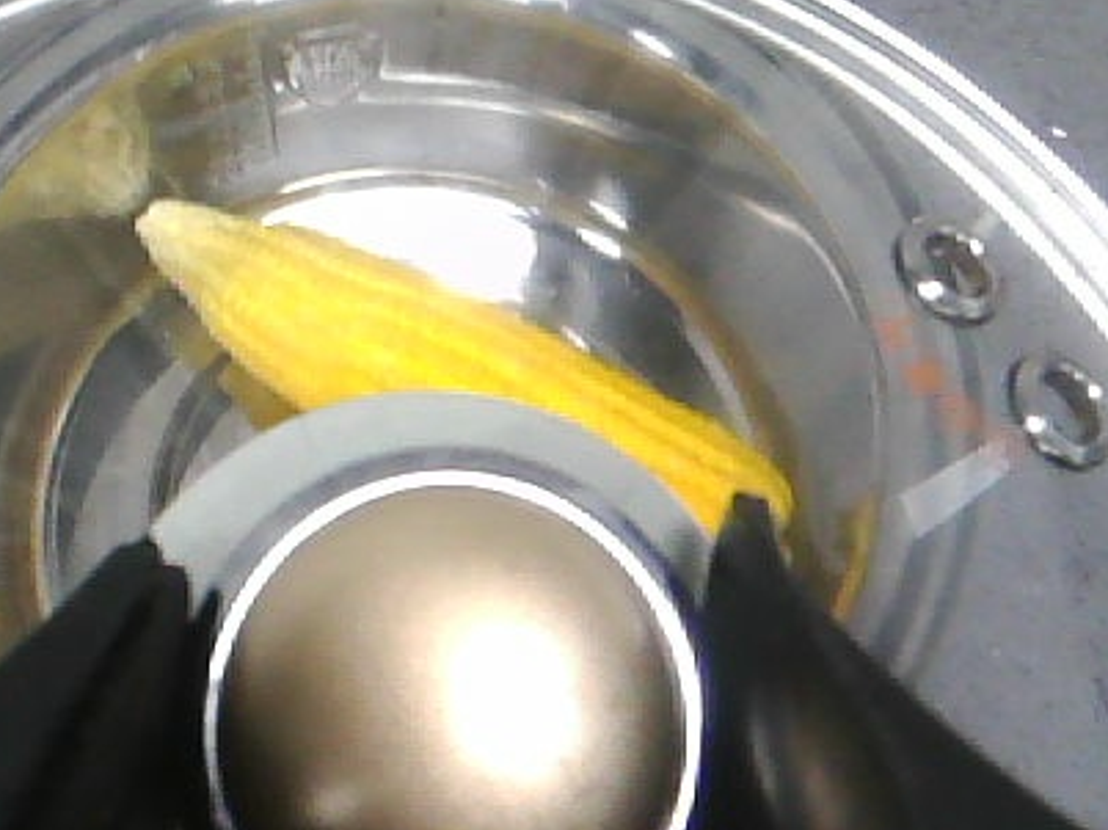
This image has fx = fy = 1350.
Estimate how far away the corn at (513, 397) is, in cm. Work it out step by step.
Physical size ≈ 17.2 cm
Edges: (152, 261), (791, 503)
Apparent size = √((791 − 152)² + (503 − 261)²) = 683 px
Distance from the camera = focal length × physical size / apparent size = 1350 × 17.2 / 683 = 34.0 cm
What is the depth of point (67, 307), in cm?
33.1
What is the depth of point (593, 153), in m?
0.357
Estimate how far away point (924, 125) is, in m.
0.216
